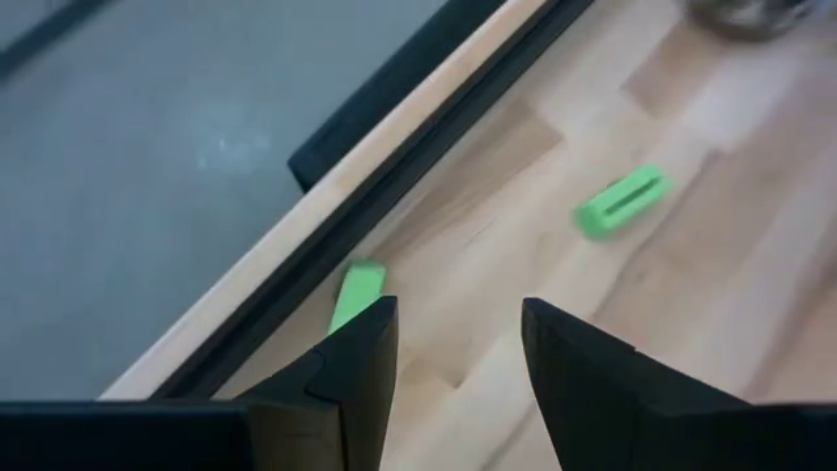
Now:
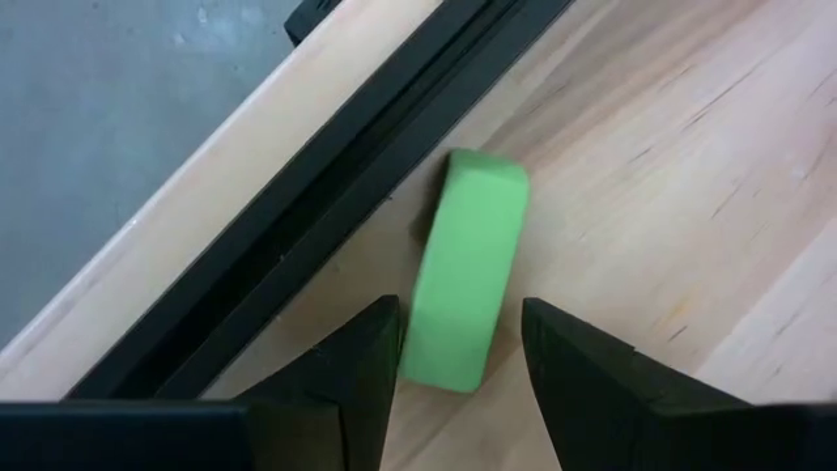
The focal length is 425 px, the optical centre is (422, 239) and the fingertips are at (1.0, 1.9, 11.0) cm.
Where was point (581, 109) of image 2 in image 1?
[415, 236]
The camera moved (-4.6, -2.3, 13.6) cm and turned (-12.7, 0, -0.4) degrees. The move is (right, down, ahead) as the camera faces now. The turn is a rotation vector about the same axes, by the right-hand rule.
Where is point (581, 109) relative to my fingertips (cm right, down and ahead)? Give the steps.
Match in image 1: (415, 236)
Lens distortion: small
With the camera's turn undone = (415, 236) rotated by (12.7, 0, 0.4) degrees = (415, 140)
Shift in x = 415 - 581 = -166 px
Pixels from centre = 415 - 422 = -7 px
Depth = (focal length × move right - pixels from centre × move ahead) / shift = (425 × (-4.6) - (-7) × 13.6) / (-166) = (-1955 - (-95.2)) / (-166) = -1859.8 / (-166) = 11.2 cm
Right of the camera = (x - centre x) × depth / focal length = (581 - 422) × 11.2 / 425 = 4.2 cm
Down from the camera = (y - centre y) × depth / focal length = (109 - 239) × 11.2 / 425 = -3.4 cm
From the fingertips = (right, down, depth) - fingertips = (4.2, -3.4, 11.2) - (1.0, 1.9, 11.0) = (3.2, -5.3, 0.2) cm
If I closed now, would that point be between the fingertips? no
